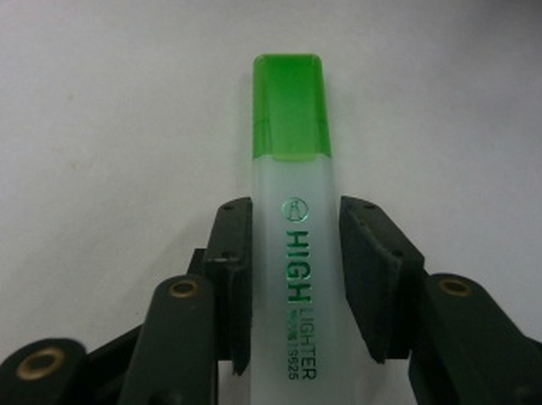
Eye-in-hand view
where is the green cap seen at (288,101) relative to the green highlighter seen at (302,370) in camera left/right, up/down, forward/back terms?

Left: 1 millimeter, then up: 66 millimeters, then forward: 26 millimeters

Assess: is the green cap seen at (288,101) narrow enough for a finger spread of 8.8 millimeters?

No

